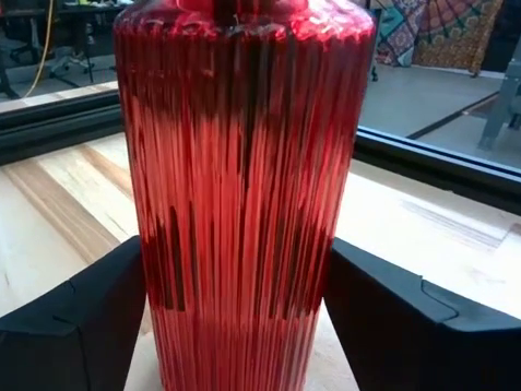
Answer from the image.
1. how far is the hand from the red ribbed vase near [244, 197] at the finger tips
4.5 cm
